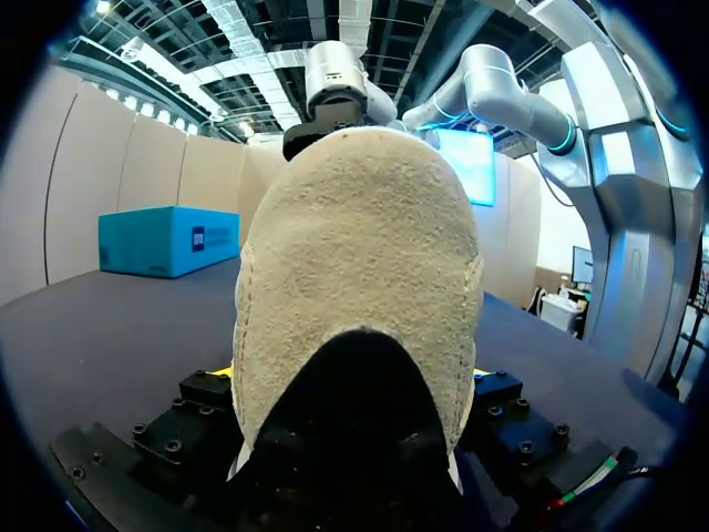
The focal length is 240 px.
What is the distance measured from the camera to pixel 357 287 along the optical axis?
0.209ft

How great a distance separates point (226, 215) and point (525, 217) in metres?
2.94

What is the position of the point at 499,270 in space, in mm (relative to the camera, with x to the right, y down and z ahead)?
(1609, -5, 2218)

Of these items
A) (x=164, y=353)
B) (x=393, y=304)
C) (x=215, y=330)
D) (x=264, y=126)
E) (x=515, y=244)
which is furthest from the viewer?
(x=264, y=126)

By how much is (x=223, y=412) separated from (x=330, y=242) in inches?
2.85

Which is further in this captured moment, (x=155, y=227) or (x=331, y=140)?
(x=155, y=227)

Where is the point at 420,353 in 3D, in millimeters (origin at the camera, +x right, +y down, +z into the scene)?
(19, 23, 61)

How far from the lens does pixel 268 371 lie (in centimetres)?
6.1

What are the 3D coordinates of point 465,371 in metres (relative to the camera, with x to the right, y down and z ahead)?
(0.036, 0.032, 0.064)

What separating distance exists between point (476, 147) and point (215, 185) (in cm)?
264.8

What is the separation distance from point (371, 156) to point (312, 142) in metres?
0.24

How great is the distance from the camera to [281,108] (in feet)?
13.45

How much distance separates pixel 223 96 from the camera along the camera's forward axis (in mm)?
3738

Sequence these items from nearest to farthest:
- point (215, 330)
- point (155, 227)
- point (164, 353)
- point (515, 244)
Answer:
point (164, 353)
point (215, 330)
point (155, 227)
point (515, 244)

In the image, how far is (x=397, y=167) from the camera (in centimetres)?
6.7

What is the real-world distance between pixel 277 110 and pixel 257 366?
5742 millimetres

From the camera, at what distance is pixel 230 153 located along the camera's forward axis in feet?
7.23

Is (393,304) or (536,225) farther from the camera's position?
(536,225)

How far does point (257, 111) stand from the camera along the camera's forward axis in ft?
14.54

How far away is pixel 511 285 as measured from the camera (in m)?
2.31

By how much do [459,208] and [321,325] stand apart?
5.7 cm

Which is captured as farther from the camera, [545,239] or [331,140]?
[545,239]

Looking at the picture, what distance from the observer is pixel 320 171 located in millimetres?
69
